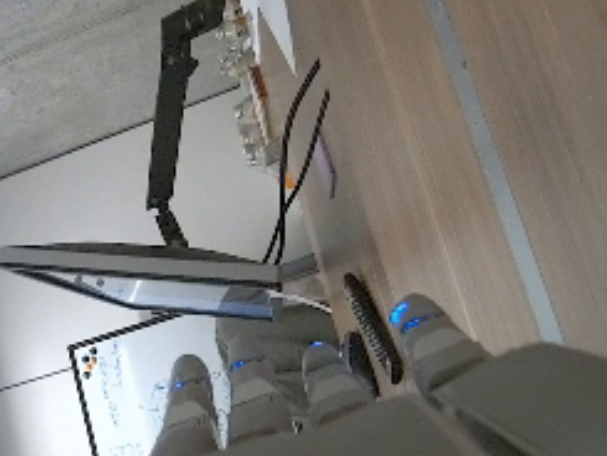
Q: Which one is deeper in the image, the surface at [73, 303] or the surface at [258, 115]?
A: the surface at [73, 303]
Q: What's the distance to the surface at [335, 293] from the camera position?
A: about 113.4 cm
Q: Could you work out the distance between the surface at [571, 122] and the surface at [258, 115]?
A: about 134.4 cm
Q: Estimate depth: the surface at [320, 224].
A: about 108.7 cm
